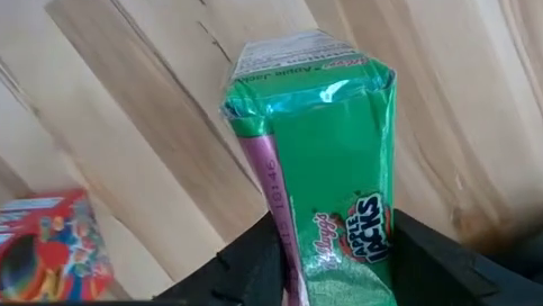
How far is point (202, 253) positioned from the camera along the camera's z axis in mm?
273

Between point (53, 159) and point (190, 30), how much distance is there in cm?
12.8

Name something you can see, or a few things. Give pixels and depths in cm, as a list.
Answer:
- green cereal box (320, 206): 9.0 cm

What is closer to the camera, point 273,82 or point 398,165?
point 273,82

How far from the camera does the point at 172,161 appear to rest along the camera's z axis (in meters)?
0.252

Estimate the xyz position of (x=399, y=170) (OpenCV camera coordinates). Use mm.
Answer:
(89, 12, 245)

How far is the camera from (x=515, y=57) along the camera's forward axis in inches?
8.56

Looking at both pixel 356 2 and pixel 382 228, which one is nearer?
pixel 382 228

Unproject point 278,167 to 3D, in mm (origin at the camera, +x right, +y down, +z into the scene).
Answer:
(2, 3, 88)

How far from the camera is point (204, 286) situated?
0.063m

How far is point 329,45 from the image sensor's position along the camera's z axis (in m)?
0.118

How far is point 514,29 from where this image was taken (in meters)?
0.212

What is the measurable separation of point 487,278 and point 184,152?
21.3 cm

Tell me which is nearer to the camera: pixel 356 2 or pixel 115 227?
pixel 356 2

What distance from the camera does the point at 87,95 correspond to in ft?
0.790

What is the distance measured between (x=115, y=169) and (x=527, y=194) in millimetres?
290

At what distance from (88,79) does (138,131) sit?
0.140 feet

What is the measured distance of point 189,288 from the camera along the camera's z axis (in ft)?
0.206
